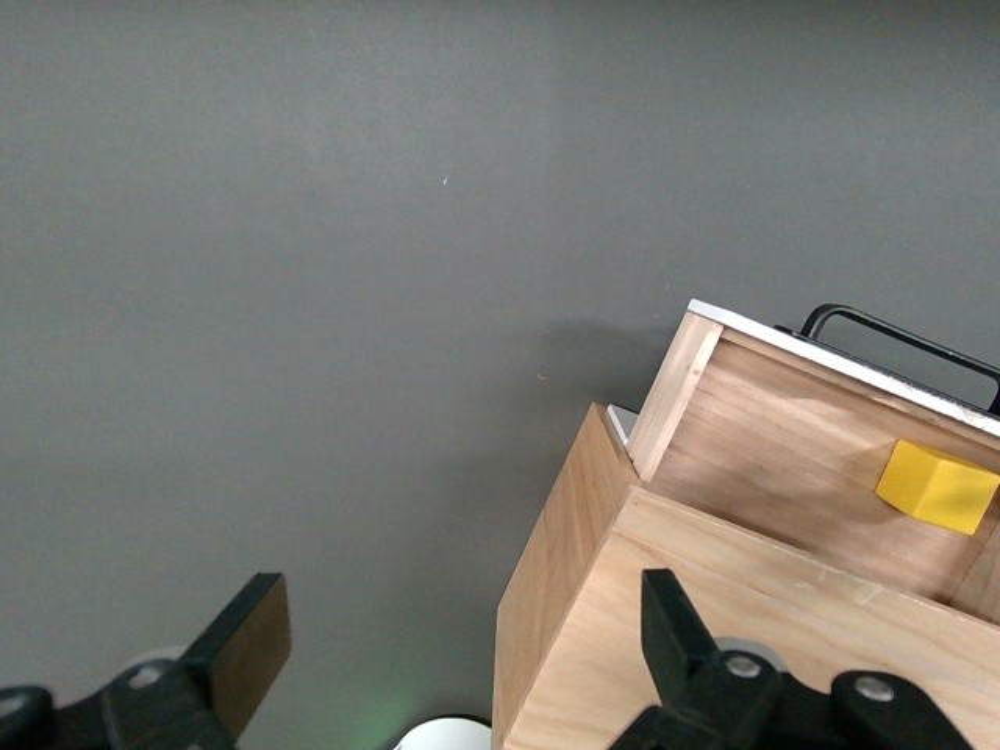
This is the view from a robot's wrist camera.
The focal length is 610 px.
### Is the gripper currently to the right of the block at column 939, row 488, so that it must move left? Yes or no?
No

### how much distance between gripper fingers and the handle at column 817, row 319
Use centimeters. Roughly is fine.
About 37 cm from the handle at column 817, row 319.

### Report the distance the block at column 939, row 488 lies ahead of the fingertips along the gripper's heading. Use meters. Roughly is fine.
0.27 m along the approach axis.

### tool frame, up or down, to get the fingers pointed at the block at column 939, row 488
It's down.

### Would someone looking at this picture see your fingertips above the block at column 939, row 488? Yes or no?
No.

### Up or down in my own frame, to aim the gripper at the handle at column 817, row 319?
You'd move up.

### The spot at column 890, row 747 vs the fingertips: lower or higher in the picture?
In the picture, the spot at column 890, row 747 appears lower than the fingertips.

